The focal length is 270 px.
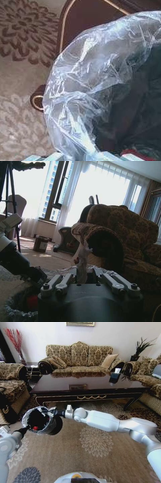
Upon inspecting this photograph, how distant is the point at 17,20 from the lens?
1.198 m

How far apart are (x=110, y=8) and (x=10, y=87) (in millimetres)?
419

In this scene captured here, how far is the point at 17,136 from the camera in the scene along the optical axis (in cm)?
73.4

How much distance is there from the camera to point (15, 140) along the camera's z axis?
0.719 metres

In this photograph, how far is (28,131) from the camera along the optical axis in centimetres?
76.7

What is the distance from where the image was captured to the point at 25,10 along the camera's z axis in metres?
1.301

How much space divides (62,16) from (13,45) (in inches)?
16.57

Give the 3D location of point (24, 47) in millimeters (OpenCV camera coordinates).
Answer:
(-223, -132, 1067)

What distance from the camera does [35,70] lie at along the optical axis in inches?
39.01

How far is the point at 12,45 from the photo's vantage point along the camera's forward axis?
3.398 feet

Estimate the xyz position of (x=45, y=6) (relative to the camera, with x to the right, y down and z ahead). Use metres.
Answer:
(-0.190, -0.397, 1.442)

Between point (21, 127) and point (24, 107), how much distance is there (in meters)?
0.084

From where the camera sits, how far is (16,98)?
836 millimetres

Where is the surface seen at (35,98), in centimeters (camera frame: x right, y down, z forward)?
(-14.1, 5.7, 82.7)

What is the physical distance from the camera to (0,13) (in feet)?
3.834
